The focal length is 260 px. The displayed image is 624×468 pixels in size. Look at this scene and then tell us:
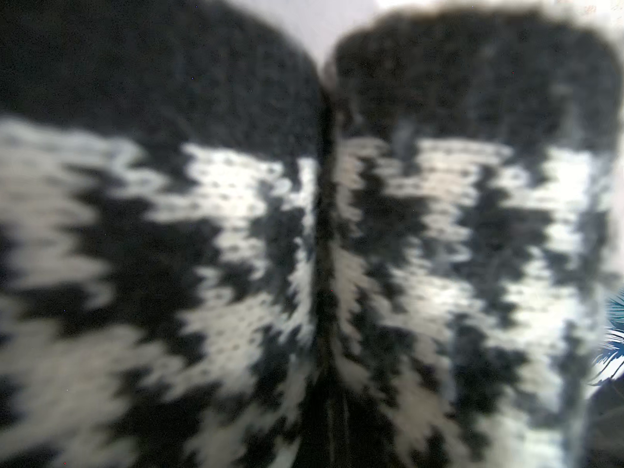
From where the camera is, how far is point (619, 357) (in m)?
0.455

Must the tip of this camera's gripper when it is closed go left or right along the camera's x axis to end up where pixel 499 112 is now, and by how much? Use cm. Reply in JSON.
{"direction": "right", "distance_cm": 2.5}

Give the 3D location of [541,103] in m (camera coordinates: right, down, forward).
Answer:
(0.040, -0.022, 0.042)

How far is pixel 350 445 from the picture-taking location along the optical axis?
0.062 meters

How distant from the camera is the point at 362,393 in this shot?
2.65 inches

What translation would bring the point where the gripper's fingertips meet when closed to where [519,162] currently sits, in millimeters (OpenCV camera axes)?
(29, -61, -51)

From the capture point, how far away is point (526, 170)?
0.044 m

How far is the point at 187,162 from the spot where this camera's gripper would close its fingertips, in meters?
0.082

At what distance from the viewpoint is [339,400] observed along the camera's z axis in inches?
2.90

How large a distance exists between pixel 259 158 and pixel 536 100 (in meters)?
0.052

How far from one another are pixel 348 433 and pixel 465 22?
8.6cm

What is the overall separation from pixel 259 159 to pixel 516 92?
0.049 meters

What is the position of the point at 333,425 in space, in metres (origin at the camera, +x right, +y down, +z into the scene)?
(0.006, 0.045, 0.067)

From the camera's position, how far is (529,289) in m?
0.048

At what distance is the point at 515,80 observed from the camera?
4.3cm

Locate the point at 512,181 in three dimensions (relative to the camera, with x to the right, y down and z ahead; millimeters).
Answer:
(37, -9, 45)

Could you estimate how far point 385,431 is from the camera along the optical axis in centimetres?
6.3

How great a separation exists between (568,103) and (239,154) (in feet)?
0.200

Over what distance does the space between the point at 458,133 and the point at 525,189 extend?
0.62 inches

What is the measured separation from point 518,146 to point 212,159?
0.057m

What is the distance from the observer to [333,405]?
0.073 m
